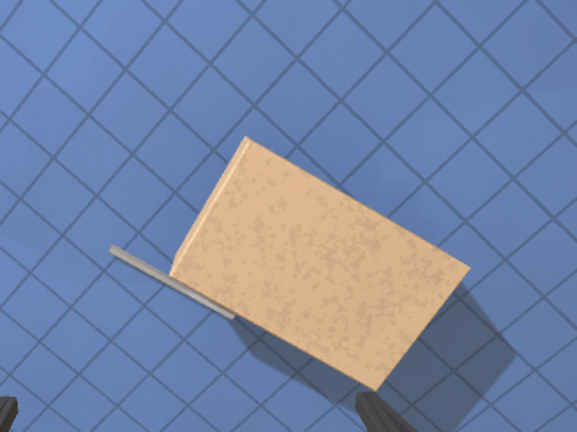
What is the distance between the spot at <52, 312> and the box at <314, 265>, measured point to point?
Around 11.1 cm
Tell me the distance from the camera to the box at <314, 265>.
Around 16.0 cm
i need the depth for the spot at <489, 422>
Around 21.6 cm
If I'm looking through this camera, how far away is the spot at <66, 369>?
Around 18.5 cm
